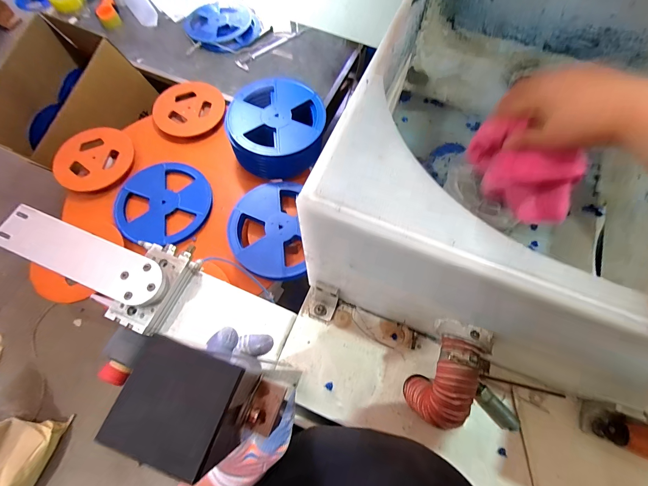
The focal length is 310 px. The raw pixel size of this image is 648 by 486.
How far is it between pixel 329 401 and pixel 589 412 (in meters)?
0.35

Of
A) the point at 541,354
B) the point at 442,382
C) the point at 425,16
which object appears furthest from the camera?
the point at 425,16

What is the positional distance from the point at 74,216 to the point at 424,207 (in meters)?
1.20

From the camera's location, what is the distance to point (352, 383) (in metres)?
0.43

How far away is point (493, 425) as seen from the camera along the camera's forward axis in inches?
16.02

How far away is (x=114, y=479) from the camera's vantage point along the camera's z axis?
1.29 meters

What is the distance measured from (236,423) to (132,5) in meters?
1.86

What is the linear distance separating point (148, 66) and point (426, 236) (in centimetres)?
156.4

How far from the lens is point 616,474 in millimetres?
382

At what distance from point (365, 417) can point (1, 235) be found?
580 mm

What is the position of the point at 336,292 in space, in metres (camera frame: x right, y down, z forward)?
(0.017, 0.069, 0.428)

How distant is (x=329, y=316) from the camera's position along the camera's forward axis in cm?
46.1

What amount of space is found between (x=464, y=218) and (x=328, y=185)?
0.363 feet

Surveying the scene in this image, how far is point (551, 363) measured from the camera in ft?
1.37

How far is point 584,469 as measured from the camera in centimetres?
38.9

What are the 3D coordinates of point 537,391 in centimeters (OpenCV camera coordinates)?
(29.8, 20.7, 42.6)

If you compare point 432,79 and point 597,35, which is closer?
point 597,35

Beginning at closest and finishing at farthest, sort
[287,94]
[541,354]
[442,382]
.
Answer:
[442,382]
[541,354]
[287,94]

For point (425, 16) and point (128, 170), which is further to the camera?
point (128, 170)

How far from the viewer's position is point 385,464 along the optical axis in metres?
0.26

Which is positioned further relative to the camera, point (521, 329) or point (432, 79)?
point (432, 79)

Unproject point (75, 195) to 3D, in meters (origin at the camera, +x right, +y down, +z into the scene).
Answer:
(-0.827, -0.159, 1.015)

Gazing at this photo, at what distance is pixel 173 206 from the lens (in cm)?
104.2
